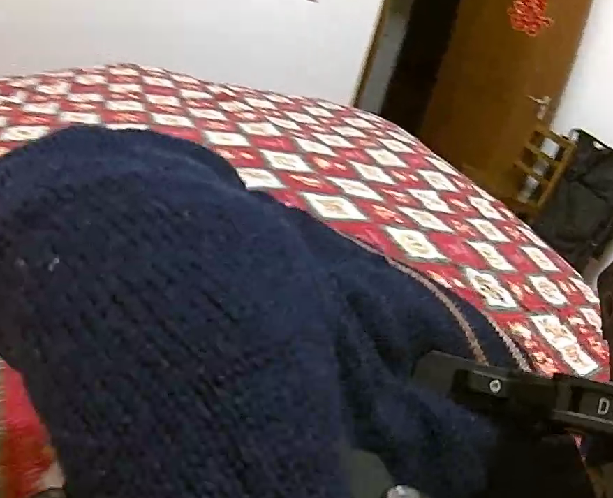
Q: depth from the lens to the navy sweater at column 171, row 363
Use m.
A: roughly 0.064 meters
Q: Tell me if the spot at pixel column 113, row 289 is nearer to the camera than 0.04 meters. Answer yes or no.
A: no
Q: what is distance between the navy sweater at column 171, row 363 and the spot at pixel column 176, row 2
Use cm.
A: roughly 208.6 centimeters
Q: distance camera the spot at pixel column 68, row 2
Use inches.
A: roughly 56.0 inches
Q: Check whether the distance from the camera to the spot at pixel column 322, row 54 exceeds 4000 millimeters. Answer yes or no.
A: no
